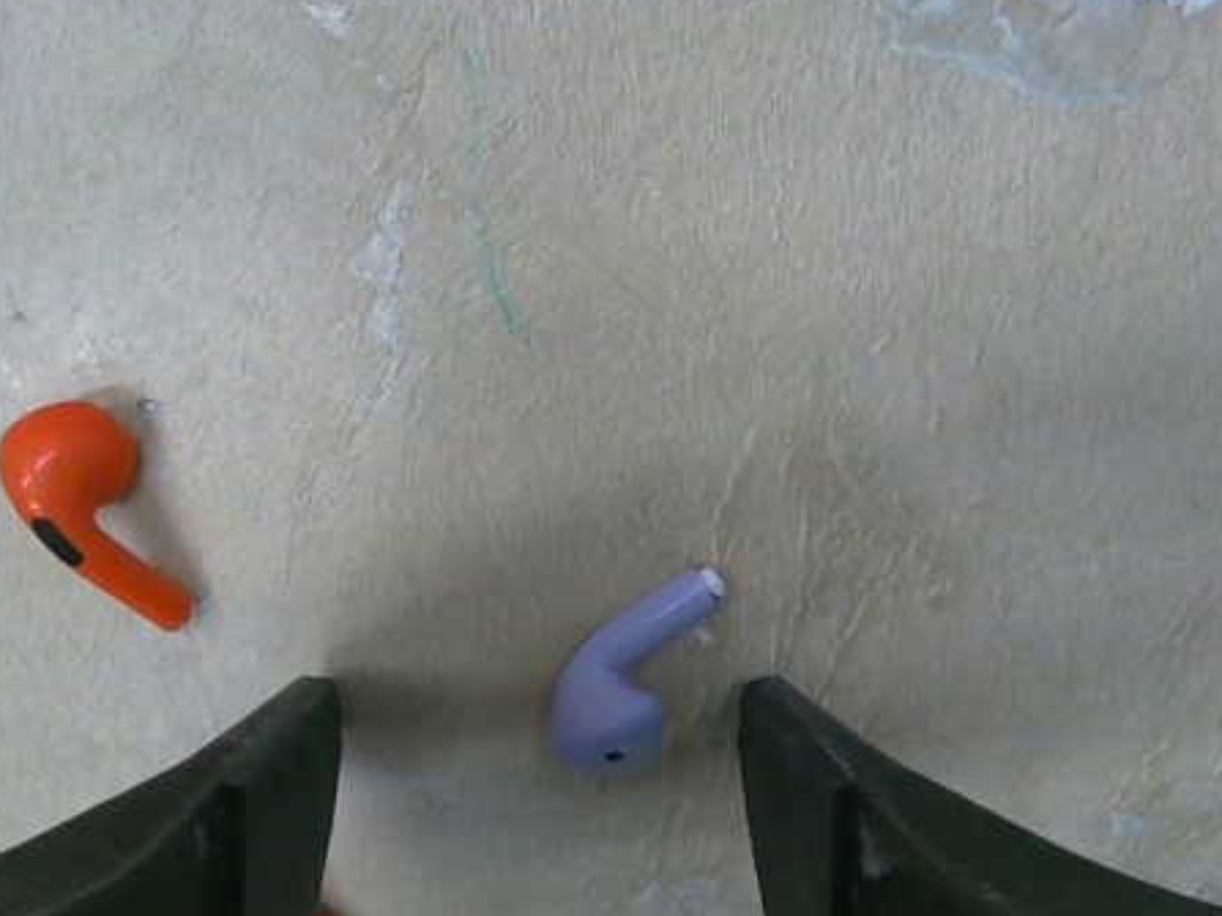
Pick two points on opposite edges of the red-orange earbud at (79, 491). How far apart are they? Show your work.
Actual size ≈ 2.6 cm
Endpoints: (50, 405), (118, 601)
Size in the image = √((118 − 50)² + (601 − 405)²) = 207 px
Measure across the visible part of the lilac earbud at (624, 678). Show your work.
Actual size ≈ 2.9 cm
Endpoints: (586, 772), (660, 590)
Size in the image = √((660 − 586)² + (772 − 590)²) = 196 px
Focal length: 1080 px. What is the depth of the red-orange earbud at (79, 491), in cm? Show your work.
Distance = focal length × actual size ÷ size in the image = 1080 × 2.6 ÷ 207 = 13.6 cm
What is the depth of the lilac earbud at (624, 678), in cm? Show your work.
Distance = focal length × actual size ÷ size in the image = 1080 × 2.9 ÷ 196 = 16.0 cm
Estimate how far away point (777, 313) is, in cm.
13.5
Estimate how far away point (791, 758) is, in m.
0.119
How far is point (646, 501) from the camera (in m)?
0.143
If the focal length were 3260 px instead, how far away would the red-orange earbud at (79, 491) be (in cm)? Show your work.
Distance = focal length × actual size ÷ size in the image = 3260 × 2.6 ÷ 207 = 40.9 cm
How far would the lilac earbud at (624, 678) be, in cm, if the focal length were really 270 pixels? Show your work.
Distance = focal length × actual size ÷ size in the image = 270 × 2.9 ÷ 196 = 4.0 cm
